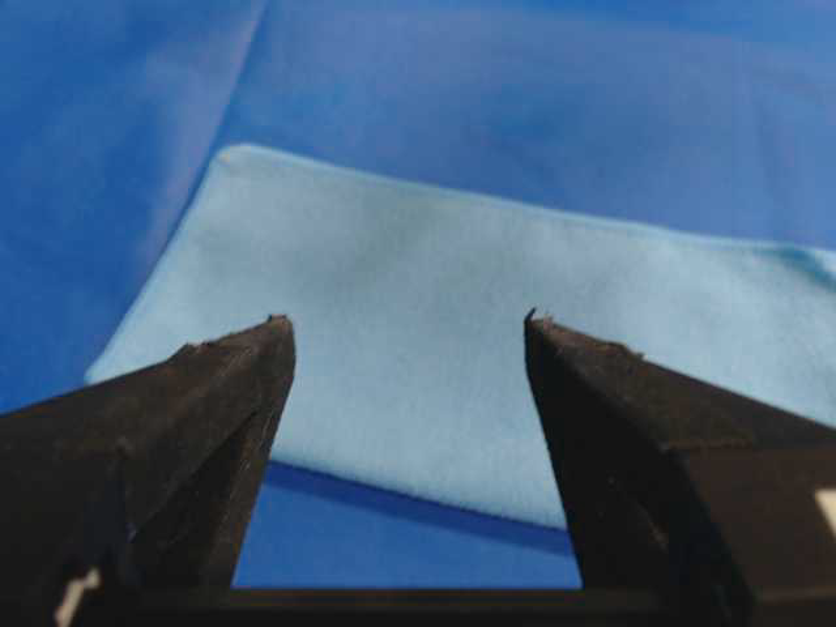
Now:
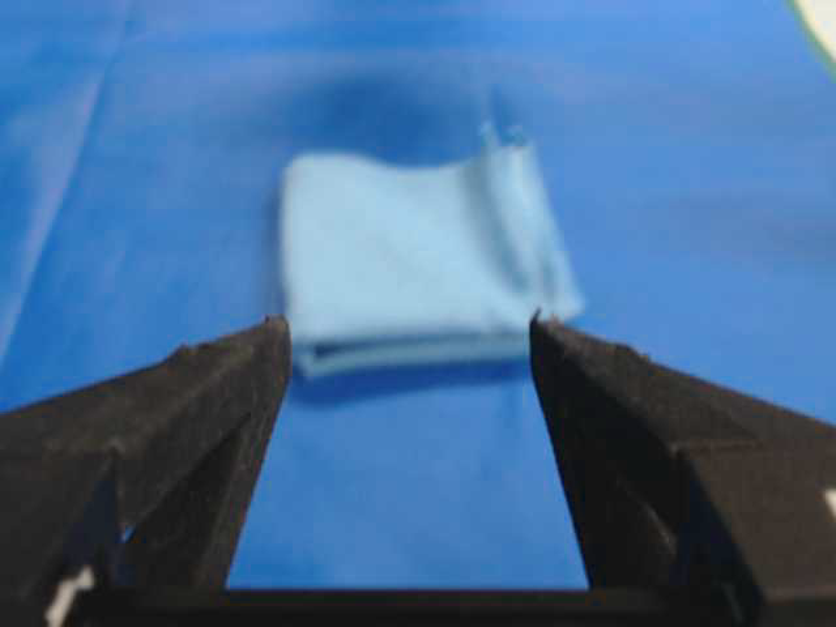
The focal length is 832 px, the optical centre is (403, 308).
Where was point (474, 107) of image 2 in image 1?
[734, 145]
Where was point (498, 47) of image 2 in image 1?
[769, 53]
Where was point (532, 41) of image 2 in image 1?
[816, 49]
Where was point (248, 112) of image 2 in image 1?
[432, 110]
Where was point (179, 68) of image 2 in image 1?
[349, 29]
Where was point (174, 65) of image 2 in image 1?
[343, 24]
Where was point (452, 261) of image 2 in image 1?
hidden
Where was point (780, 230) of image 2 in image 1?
out of view
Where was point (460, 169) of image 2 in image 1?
[713, 245]
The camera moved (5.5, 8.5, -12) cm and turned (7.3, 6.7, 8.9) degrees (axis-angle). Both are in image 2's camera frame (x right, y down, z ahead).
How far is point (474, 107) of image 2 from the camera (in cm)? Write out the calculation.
In image 1: (734, 145)
Lens distortion: small
Corrected for the turn = (734, 145) rotated by (-7.3, -6.7, -8.9) degrees = (602, 218)
Shift in x = 602 - 474 = 128 px
Pixels from centre = 602 - 403 = 199 px
Depth = (focal length * move right - pixels from centre * move ahead) / shift = (832 * 5.5 - 199 * (-12)) / 128 = (4576 - (-2388)) / 128 = 6964 / 128 = 54.4 cm
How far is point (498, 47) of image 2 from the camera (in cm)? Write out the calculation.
In image 1: (769, 53)
Lens distortion: small
Corrected for the turn = (769, 53) rotated by (-7.3, -6.7, -8.9) degrees = (616, 131)
Shift in x = 616 - 498 = 118 px
Pixels from centre = 616 - 403 = 213 px
Depth = (focal length * move right - pixels from centre * move ahead) / shift = (832 * 5.5 - 213 * (-12)) / 118 = (4576 - (-2556)) / 118 = 7132 / 118 = 60.4 cm
